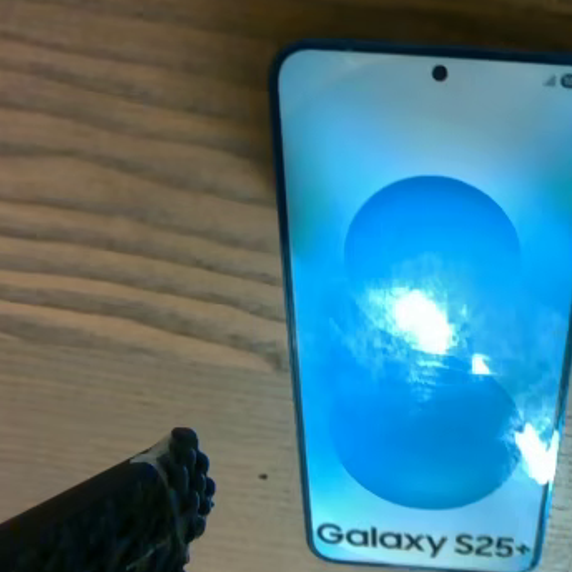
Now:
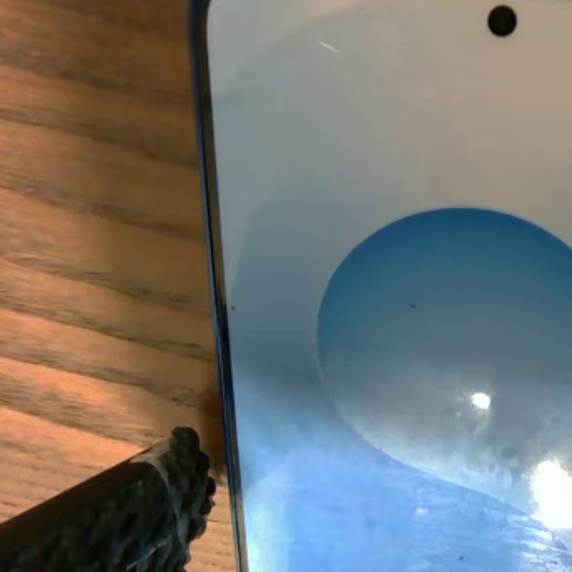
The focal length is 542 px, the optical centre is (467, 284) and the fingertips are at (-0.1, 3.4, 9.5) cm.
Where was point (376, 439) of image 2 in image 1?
[382, 325]
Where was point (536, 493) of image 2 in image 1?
[483, 354]
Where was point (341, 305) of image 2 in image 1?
[359, 235]
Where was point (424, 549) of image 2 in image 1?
[416, 399]
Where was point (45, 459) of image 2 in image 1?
[166, 361]
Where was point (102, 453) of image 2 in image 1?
[203, 354]
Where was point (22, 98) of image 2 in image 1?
[165, 126]
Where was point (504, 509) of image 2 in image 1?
[464, 367]
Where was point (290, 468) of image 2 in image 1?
[328, 347]
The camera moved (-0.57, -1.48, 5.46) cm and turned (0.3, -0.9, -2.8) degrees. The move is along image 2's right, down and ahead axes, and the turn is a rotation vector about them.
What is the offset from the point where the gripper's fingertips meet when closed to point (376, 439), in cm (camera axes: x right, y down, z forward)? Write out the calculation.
In image 1: (382, 325)
Lens distortion: small
Without the rotation = (382, 325) rotated by (-0.3, 0.9, 2.8) degrees = (389, 324)
Parallax in y = 324 - 439 = -115 px
Pixels from centre = 324 - 284 = 40 px
Depth = (focal length · move down - pixels from centre · move ahead) / parallax = (542 · (-1.48) - 40 · 5.46) / (-115) = (-802.16 - 218.4) / (-115) = -1020.56 / (-115) = 8.9 cm
Right of the camera = (x - centre x) · depth / focal length = (376 - 467) · 8.9 / 542 = -1.5 cm
Down from the camera = (y - centre y) · depth / focal length = (439 - 284) · 8.9 / 542 = 2.5 cm
From the fingertips = (right, down, depth) - fingertips = (-1.5, 2.5, 8.9) - (-0.1, 3.4, 9.5) = (-1.4, -0.9, -0.6) cm
Would closing now pinch that exact spot? maybe
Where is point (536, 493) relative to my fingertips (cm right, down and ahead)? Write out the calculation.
In image 1: (483, 354)
Lens distortion: small
Without the rotation = (483, 354) rotated by (-0.3, 0.9, 2.8) degrees = (488, 358)
Parallax in y = 358 - 493 = -135 px
Pixels from centre = 358 - 284 = 74 px
Depth = (focal length · move down - pixels from centre · move ahead) / parallax = (542 · (-1.48) - 74 · 5.46) / (-135) = (-802.16 - 404.04) / (-135) = -1206.2 / (-135) = 8.9 cm
Right of the camera = (x - centre x) · depth / focal length = (536 - 467) · 8.9 / 542 = 1.1 cm
Down from the camera = (y - centre y) · depth / focal length = (493 - 284) · 8.9 / 542 = 3.4 cm
From the fingertips = (right, down, depth) - fingertips = (1.1, 3.4, 8.9) - (-0.1, 3.4, 9.5) = (1.2, 0.0, -0.6) cm
Would closing now pinch that exact spot? yes
